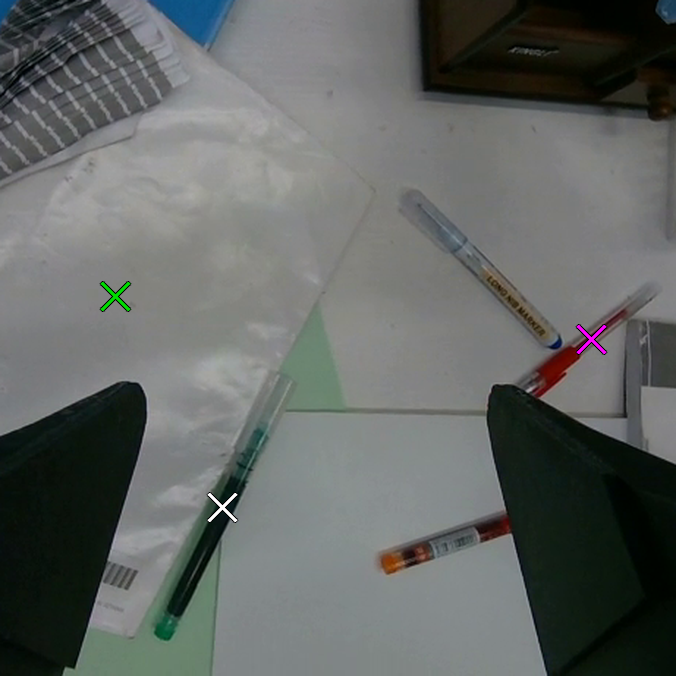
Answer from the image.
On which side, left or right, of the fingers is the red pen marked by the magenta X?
right

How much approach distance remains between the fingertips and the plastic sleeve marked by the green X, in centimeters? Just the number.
9.1

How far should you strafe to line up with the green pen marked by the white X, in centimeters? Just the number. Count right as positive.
-5.1

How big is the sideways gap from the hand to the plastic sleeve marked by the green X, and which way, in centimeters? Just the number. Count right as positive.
-9.3

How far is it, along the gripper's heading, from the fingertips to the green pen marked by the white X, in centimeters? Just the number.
3.0

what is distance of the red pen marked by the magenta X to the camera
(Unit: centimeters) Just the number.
36.4

